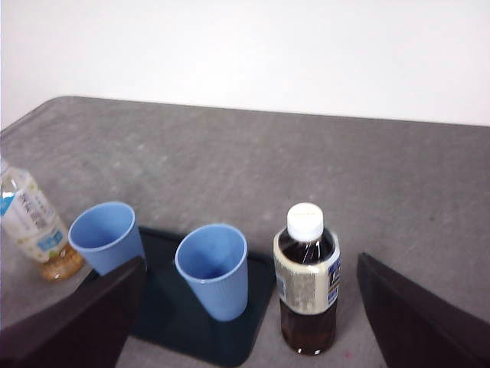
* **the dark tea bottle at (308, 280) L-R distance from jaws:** Right 0.05 meters
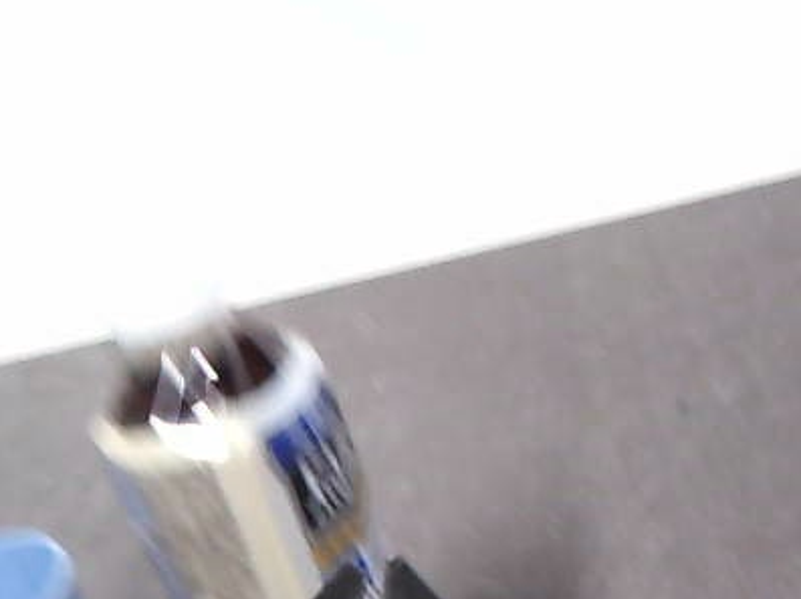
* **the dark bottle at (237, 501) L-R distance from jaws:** Left 0.03 meters
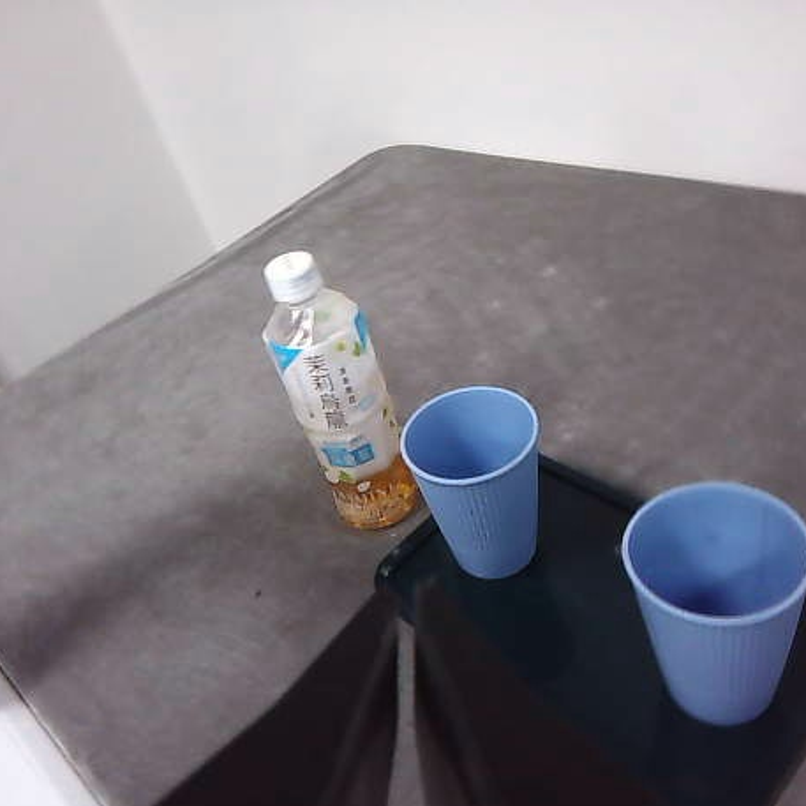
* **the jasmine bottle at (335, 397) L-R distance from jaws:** Left 0.04 meters
